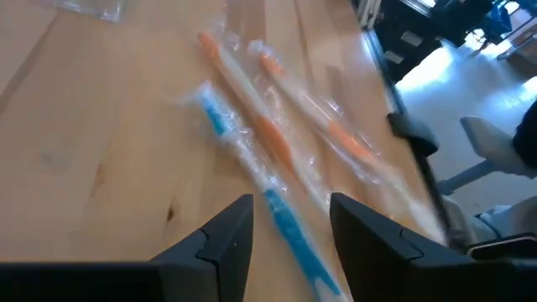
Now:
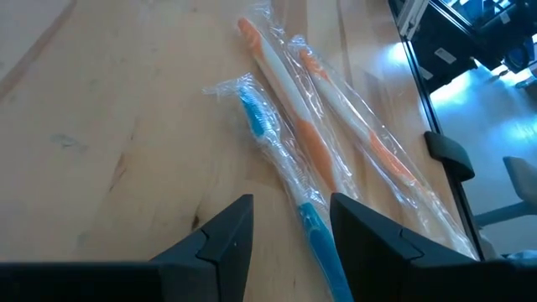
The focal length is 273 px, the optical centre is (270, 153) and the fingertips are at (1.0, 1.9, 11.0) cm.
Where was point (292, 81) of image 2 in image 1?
[250, 84]
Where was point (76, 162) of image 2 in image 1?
[61, 174]
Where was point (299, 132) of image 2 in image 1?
[259, 127]
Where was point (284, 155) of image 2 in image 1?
[246, 149]
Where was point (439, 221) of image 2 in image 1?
[399, 193]
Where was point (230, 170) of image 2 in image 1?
[198, 168]
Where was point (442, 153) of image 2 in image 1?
[405, 131]
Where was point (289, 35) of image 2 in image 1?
[245, 42]
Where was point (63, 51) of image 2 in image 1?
[43, 78]
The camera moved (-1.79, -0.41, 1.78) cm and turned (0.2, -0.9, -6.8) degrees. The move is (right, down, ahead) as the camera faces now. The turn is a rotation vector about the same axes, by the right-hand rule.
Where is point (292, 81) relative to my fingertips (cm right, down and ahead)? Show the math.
Same point in image 1: (250, 84)
Lens distortion: small
Without the rotation = (250, 84) rotated by (-0.2, 0.9, 6.8) degrees = (263, 83)
Parallax in x = 263 - 292 = -29 px
Pixels from centre = 263 - 270 = -7 px
Depth = (focal length · move right - pixels from centre · move ahead) / parallax = (273 · (-1.79) - (-7) · 1.78) / (-29) = (-488.67 - (-12.46)) / (-29) = -476.21 / (-29) = 16.4 cm
Right of the camera = (x - centre x) · depth / focal length = (292 - 270) · 16.4 / 273 = 1.3 cm
Down from the camera = (y - centre y) · depth / focal length = (81 - 153) · 16.4 / 273 = -4.3 cm
From the fingertips = (right, down, depth) - fingertips = (1.3, -4.3, 16.4) - (1.0, 1.9, 11.0) = (0.3, -6.2, 5.4) cm
Would the fingertips close on that exact spot? no
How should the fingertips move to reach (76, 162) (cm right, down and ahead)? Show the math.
Same point in image 1: (61, 174)
Lens distortion: small, but the shift is too small to rely on once the turn is undone
Estimated depth ≈ 9.4 cm
Right of the camera = (x - centre x) · depth / focal length = (76 - 270) · 9.4 / 273 = -6.7 cm
Down from the camera = (y - centre y) · depth / focal length = (162 - 153) · 9.4 / 273 = 0.3 cm
From the fingertips = (right, down, depth) - fingertips = (-6.7, 0.3, 9.4) - (1.0, 1.9, 11.0) = (-7.7, -1.6, -1.6) cm
Would the fingertips close on that exact spot? no
